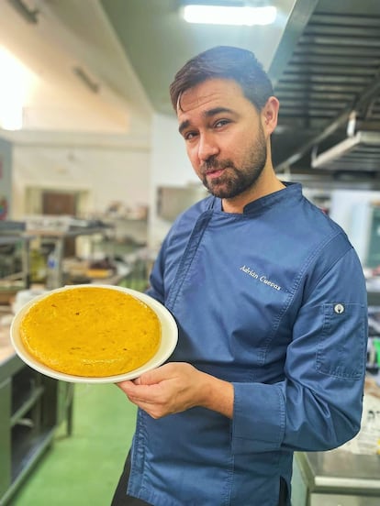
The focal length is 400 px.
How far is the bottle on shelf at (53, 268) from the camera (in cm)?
253.9
